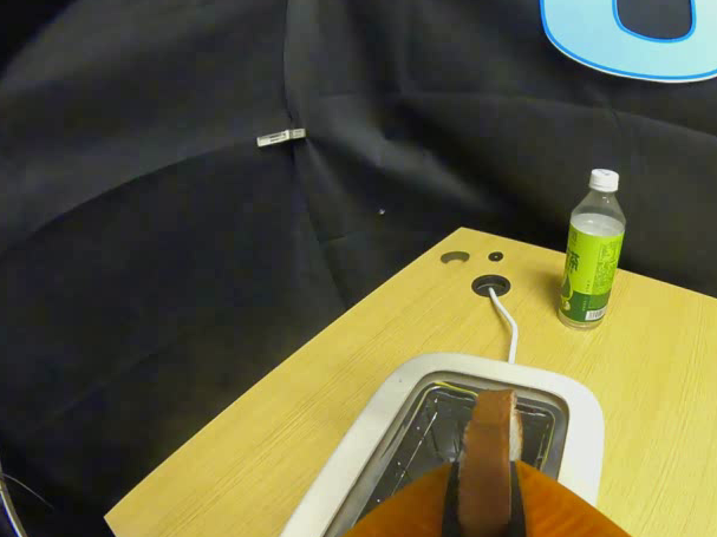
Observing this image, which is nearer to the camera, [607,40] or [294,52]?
[607,40]

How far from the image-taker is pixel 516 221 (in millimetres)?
644

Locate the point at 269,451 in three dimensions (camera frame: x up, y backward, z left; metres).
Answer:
(-0.213, -0.367, 0.110)

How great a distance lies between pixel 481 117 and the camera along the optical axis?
1.903 ft

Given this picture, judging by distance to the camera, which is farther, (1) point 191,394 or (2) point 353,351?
(1) point 191,394

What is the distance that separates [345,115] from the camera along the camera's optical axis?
719mm

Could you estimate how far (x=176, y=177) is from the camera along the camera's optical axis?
0.639 m

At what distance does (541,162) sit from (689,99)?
266mm

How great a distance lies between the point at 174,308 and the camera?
2.272 feet

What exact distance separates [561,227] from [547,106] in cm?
23.7

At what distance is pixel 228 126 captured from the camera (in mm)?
675

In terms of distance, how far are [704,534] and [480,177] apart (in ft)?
2.203

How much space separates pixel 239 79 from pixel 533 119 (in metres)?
0.549

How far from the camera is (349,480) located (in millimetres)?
144

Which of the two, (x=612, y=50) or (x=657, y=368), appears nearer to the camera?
(x=657, y=368)

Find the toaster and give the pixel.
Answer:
(421, 440)

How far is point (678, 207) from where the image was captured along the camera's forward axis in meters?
0.419

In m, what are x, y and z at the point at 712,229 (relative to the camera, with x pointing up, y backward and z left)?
(0.088, -0.390, -0.501)
